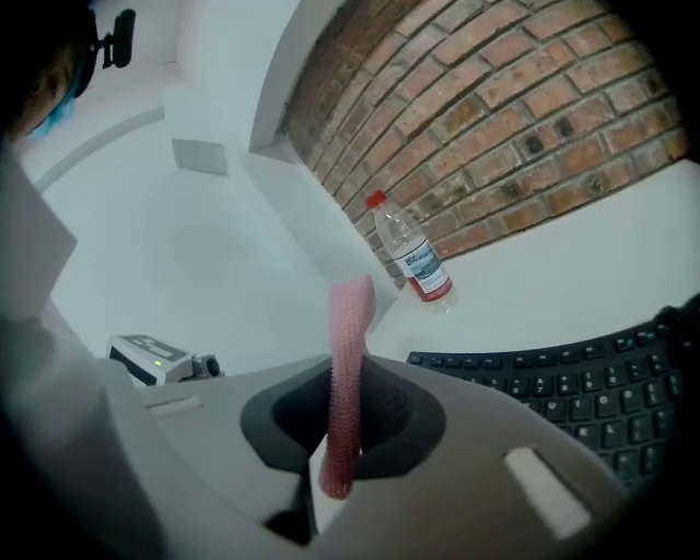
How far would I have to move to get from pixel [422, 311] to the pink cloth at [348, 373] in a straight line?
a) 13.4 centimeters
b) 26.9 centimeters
b)
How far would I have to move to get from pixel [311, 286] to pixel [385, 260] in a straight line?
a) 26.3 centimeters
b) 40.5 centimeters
a)
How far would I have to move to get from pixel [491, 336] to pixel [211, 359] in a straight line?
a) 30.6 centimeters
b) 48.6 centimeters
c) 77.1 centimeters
a)
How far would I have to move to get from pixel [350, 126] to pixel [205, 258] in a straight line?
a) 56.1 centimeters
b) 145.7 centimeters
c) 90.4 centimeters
a)
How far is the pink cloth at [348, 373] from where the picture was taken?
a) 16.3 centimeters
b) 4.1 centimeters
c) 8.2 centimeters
c)
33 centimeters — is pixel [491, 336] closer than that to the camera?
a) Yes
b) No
a)
